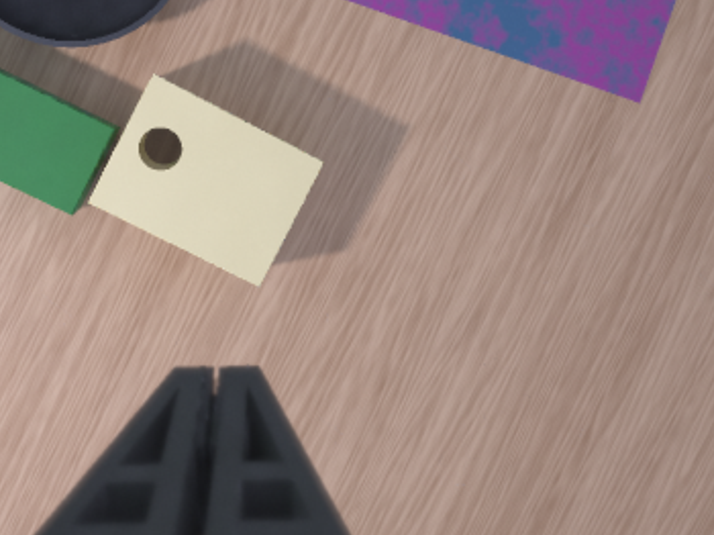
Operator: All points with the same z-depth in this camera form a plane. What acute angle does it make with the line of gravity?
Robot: 75 deg
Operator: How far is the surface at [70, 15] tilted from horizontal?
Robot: 40 deg
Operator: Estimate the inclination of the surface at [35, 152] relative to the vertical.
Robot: 90 deg
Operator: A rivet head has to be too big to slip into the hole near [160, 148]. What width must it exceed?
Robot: 0.023m
